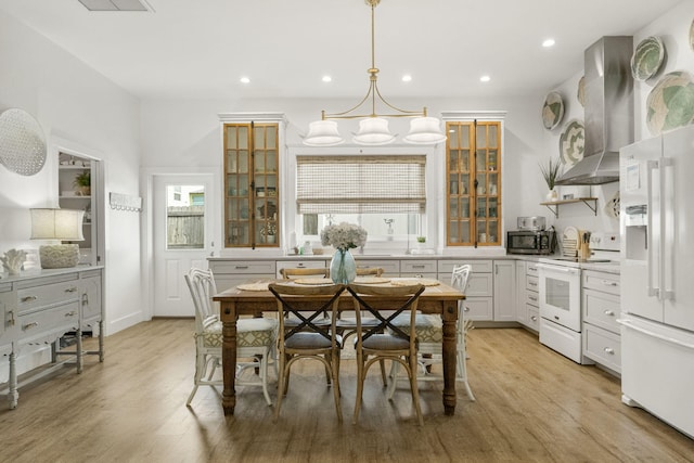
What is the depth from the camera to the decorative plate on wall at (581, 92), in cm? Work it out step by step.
Opposite edges: (582, 75), (581, 106)
Physical size parallel to the image plane ≈ 34.7 cm
Size in the image = √((582 - 581)² + (106 - 75)²) = 31 px
Focal length ≈ 460 px
Depth = focal length · physical size / size in the image = 460 · 34.7 / 31 = 514.9 cm
